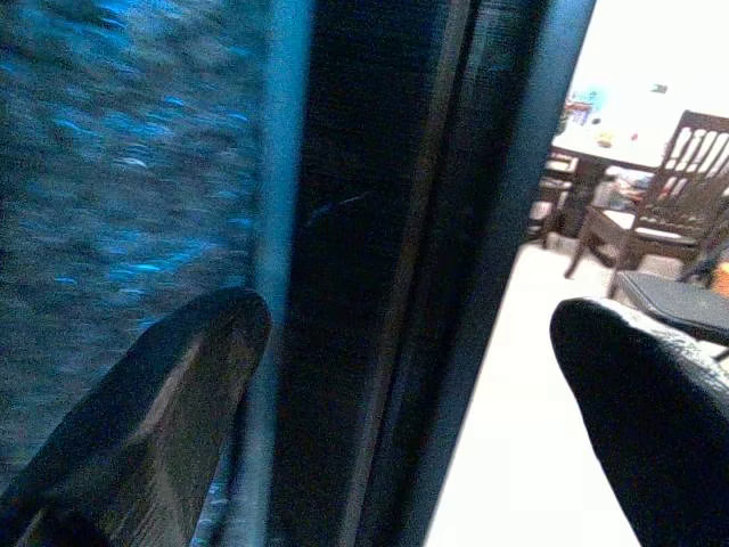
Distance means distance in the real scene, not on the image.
Straight-line distance, point (180,522) to point (188,426): 1.4 cm.
The estimated depth of point (180,522) from the camera is 6.7 cm.
Point (182,343) lies at a distance from point (99,418) of about 1.5 cm.
